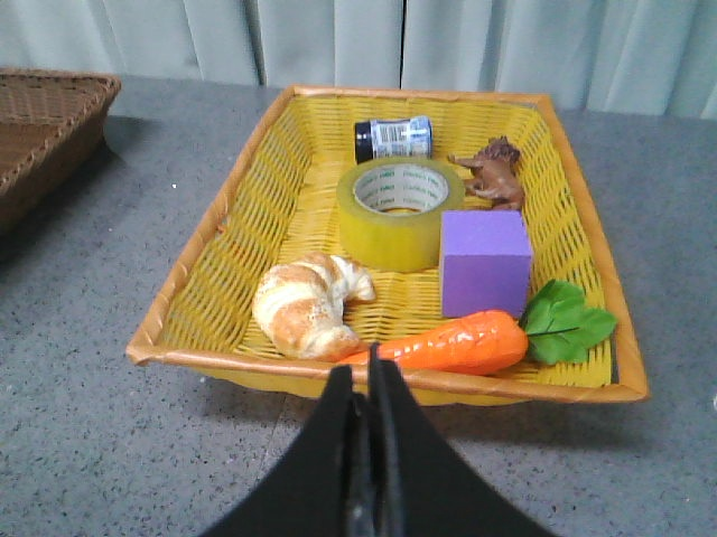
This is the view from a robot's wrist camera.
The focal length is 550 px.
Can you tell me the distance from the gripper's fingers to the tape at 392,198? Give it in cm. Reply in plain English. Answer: The straight-line distance between the gripper tips and the tape at 392,198 is 41.3 cm.
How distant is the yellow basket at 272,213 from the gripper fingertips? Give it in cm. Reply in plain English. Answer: From the end effector fingertips to the yellow basket at 272,213 it is 39.9 cm.
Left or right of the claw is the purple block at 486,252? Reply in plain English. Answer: With the gripper as reference, the purple block at 486,252 sits to the right.
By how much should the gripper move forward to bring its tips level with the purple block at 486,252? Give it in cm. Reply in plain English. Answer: Depth-wise, along the approach, the purple block at 486,252 lies in front of the fingers by 25.9 cm.
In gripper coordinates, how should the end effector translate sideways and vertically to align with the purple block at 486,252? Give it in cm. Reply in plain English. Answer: In the tool frame, pointing the fingers straight at the purple block at 486,252 calls for a shift of 8.6 cm right and 6.0 cm down.
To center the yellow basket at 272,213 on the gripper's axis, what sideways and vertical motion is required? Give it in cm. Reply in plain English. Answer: In the gripper's own frame, pointing the fingers straight at the yellow basket at 272,213 calls for a shift of 8.1 cm left and 6.9 cm down.
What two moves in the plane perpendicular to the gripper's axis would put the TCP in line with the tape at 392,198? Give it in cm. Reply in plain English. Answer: To line the gripper up with the tape at 392,198 in its own frame, it should move 2.9 cm right and 6.1 cm down.
